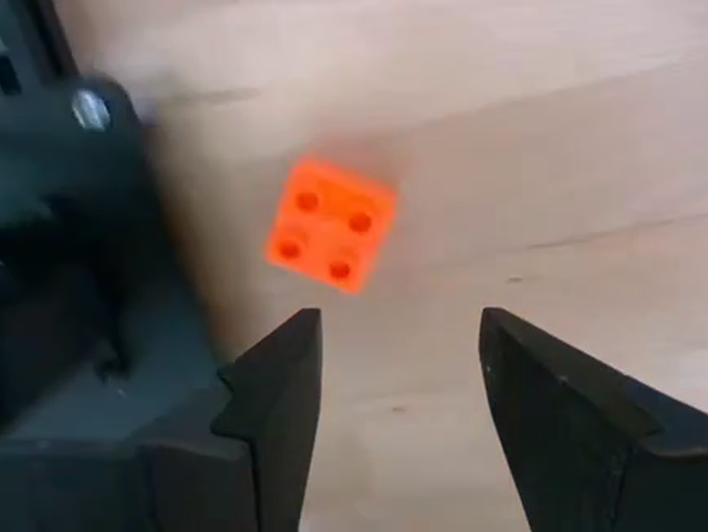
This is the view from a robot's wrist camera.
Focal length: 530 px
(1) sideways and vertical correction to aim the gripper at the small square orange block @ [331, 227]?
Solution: 0.014 meters left, 0.004 meters up.
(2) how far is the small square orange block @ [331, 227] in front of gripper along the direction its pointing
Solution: Approx. 0.061 meters.
